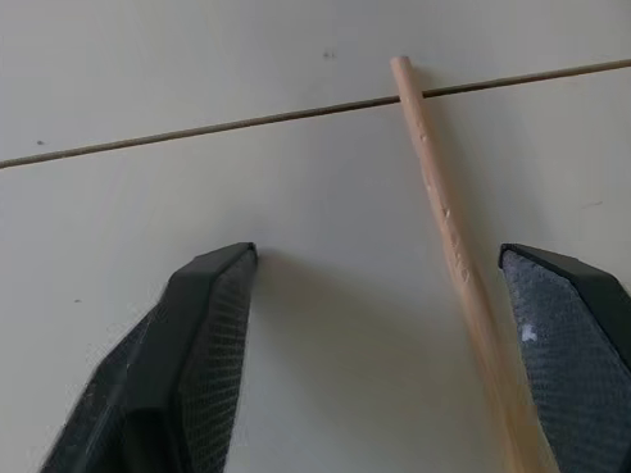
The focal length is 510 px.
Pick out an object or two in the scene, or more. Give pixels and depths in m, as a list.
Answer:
- stick (461, 272): 0.106 m

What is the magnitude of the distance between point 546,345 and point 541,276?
0.012 m

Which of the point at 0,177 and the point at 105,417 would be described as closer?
the point at 105,417

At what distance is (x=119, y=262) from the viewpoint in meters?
0.108

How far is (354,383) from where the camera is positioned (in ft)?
0.331

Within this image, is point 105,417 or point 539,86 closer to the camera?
point 105,417

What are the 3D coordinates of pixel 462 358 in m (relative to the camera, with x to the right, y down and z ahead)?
(0.030, 0.025, 0.103)

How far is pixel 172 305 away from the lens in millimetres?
74

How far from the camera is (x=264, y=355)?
0.335 ft

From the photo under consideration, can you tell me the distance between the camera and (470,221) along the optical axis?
11.3 cm

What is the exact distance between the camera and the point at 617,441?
0.063 m

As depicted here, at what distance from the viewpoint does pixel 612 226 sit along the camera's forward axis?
0.115 meters

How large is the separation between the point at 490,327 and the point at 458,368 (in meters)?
0.011

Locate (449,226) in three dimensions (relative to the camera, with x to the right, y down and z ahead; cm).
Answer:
(2.9, -0.2, 10.9)

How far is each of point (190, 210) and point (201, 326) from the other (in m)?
0.046

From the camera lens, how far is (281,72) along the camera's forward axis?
12.1 centimetres

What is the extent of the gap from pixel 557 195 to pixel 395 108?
0.043m
